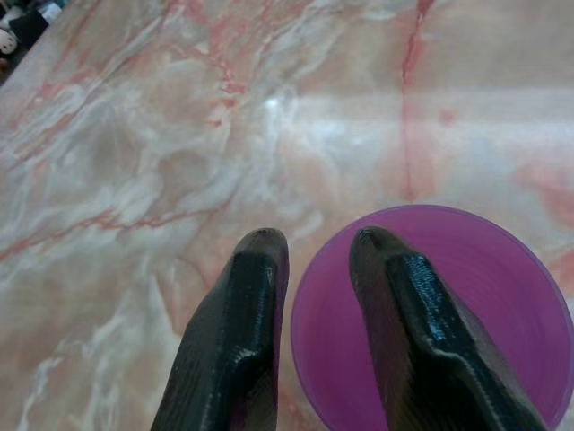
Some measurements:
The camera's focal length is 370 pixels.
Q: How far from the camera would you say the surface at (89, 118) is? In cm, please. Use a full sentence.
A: The surface at (89, 118) sits 43.8 cm from the camera.
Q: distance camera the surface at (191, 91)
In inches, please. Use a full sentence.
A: The camera is separated from the surface at (191, 91) by 14.4 in.
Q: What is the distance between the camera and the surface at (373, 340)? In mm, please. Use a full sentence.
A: In camera coordinates, the surface at (373, 340) has a depth of 84 mm.
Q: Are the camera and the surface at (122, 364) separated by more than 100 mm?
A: yes
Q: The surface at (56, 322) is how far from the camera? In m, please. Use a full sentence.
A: The z-distance from the camera to the surface at (56, 322) is 0.292 m.
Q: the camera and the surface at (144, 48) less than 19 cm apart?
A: no
